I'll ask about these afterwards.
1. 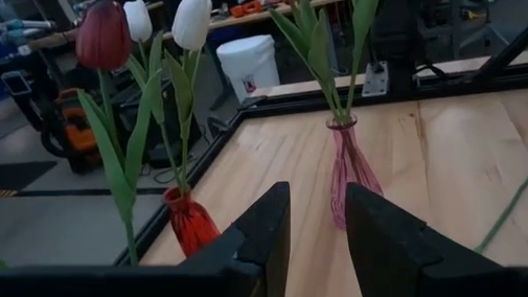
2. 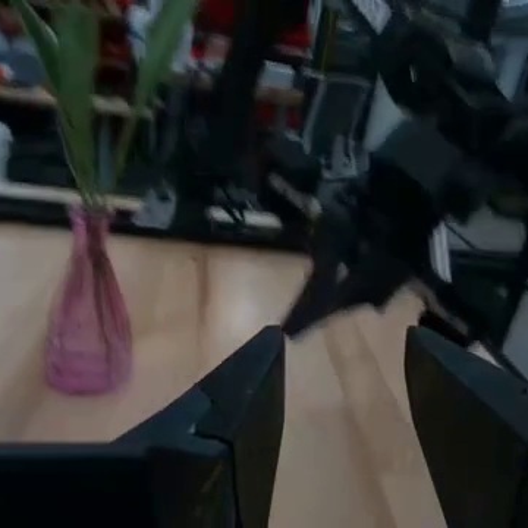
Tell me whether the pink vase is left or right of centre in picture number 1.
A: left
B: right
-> B
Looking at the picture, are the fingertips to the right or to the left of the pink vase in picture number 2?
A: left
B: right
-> B
